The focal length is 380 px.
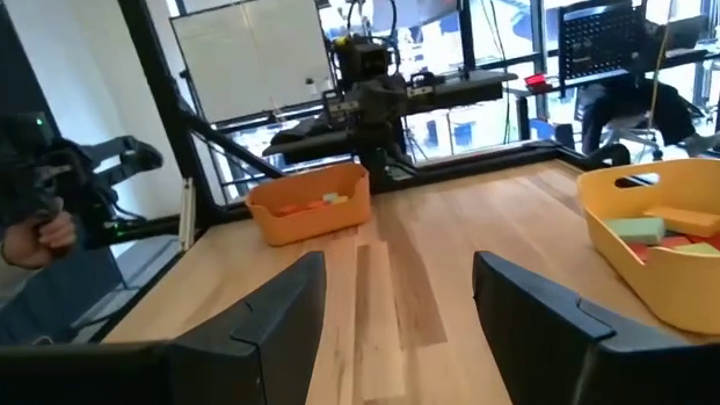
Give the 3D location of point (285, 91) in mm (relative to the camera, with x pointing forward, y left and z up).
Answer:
(3400, 664, 1000)

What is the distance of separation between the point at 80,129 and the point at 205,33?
130.6 centimetres

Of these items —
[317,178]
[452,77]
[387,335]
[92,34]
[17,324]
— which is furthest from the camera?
[92,34]

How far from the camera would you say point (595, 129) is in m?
2.415

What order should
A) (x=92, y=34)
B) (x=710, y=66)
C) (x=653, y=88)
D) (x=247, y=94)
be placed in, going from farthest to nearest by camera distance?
(x=247, y=94), (x=92, y=34), (x=710, y=66), (x=653, y=88)

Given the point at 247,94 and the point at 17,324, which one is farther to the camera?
the point at 247,94

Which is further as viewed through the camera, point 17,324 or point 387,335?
point 17,324

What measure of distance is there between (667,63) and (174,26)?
3626 millimetres

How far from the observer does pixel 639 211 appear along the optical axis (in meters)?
0.426

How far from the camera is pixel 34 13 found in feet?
7.904

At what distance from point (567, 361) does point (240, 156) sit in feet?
2.464

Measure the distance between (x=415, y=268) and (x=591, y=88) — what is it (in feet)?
8.362

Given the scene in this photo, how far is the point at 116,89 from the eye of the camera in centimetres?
294.9

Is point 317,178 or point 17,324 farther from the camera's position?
point 17,324

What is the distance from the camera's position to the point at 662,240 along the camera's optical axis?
382 mm

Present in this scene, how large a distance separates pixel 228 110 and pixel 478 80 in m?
2.913

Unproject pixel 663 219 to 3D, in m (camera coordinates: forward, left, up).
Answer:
(0.394, -0.326, -0.019)

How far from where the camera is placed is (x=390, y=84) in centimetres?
55.4

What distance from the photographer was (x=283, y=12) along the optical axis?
3191 millimetres

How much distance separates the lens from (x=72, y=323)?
2266mm

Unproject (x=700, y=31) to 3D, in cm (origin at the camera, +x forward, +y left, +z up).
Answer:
(214.2, -198.7, 99.5)

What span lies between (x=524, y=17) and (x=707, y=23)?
1172mm

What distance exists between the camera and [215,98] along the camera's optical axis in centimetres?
344.6
